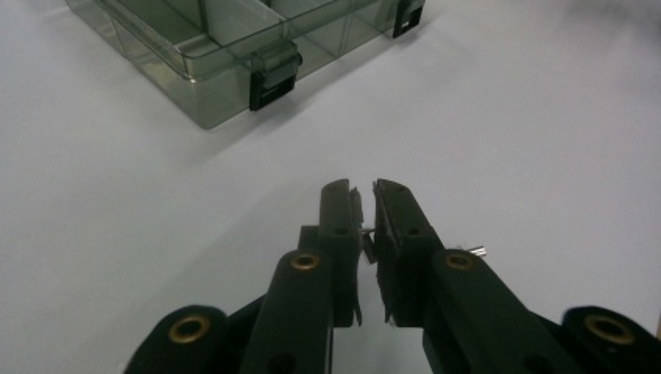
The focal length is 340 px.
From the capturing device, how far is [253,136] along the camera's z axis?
0.162 m

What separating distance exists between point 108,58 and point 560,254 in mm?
243

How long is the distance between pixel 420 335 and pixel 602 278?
3.71 inches

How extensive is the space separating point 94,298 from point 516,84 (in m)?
0.255

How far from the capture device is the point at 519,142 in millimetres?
193

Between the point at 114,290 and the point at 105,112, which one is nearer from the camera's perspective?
the point at 114,290

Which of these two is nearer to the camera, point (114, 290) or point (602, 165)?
point (114, 290)

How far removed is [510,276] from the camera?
0.471 feet

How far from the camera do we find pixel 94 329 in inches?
4.25

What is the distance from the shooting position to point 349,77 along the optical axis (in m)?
0.199

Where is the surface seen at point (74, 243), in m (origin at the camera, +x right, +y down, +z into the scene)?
(-0.093, 0.020, 0.121)

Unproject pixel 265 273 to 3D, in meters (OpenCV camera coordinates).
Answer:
(-0.025, 0.032, 0.127)

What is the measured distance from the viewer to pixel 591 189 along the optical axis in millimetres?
181

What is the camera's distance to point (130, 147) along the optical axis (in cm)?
14.7

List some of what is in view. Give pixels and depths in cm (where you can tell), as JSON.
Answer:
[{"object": "small metal screw", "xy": [370, 232]}, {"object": "clear compartment box", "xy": [236, 47]}, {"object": "white table", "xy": [547, 141], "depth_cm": 19.8}]

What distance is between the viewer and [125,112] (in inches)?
6.19

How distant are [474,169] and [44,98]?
210 millimetres

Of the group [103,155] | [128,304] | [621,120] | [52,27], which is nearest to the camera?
[128,304]
